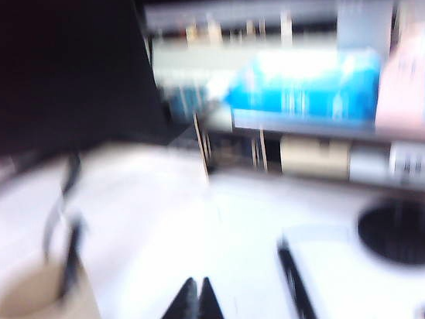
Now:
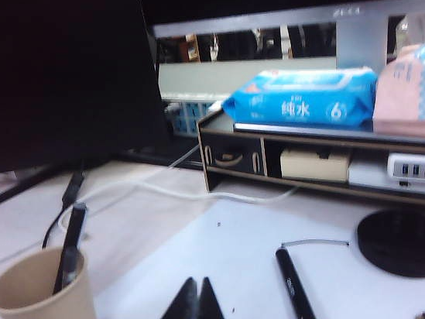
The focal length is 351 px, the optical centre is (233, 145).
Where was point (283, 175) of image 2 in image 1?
[283, 168]
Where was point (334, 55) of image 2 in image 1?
[335, 36]
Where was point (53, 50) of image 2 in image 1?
[42, 36]
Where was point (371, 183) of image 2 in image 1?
[372, 178]
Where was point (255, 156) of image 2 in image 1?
[254, 147]
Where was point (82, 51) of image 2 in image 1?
[72, 37]
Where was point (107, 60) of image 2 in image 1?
[99, 46]
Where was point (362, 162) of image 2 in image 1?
[363, 153]
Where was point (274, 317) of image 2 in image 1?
[275, 314]
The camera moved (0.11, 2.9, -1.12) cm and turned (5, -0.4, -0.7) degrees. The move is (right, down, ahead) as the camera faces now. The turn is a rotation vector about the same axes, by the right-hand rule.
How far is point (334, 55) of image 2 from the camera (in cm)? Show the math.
Same point in image 1: (335, 36)
Lens distortion: small
Corrected for the turn = (335, 36) rotated by (-5, 0.4, 0.7) degrees = (336, 70)
Disparity in y = 70 - 55 = 15 px
Pixels from centre = 70 - 145 = -75 px
Depth = (focal length * move down - pixels from centre * move ahead) / disparity = (351 * 2.9 - (-75) * (-1.12)) / 15 = (1017.9 - 84) / 15 = 933.9 / 15 = 62.3 cm
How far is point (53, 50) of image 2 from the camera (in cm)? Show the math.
Same point in image 1: (42, 36)
Lens distortion: small
Corrected for the turn = (42, 36) rotated by (-5, 0.4, 0.7) degrees = (51, 67)
Disparity in y = 67 - 50 = 17 px
Pixels from centre = 67 - 145 = -78 px
Depth = (focal length * move down - pixels from centre * move ahead) / disparity = (351 * 2.9 - (-78) * (-1.12)) / 17 = (1017.9 - 87.36) / 17 = 930.54 / 17 = 54.7 cm
